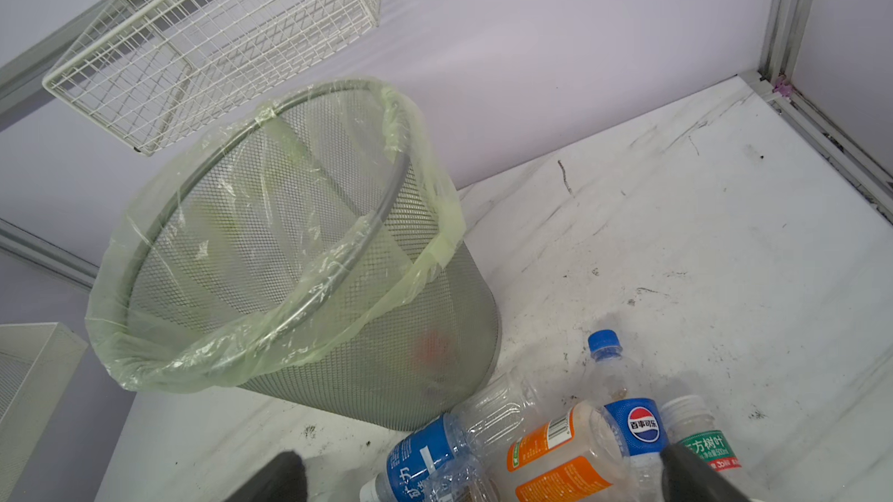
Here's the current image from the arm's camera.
Pulling the Pepsi-logo bottle at pixel (x=638, y=425) toward the side edge of the photo it's closest to: right or left?
right

If someone looks at this photo as it is, which side, right or left, should they search for the Pepsi-logo bottle at pixel (x=638, y=425)?
right

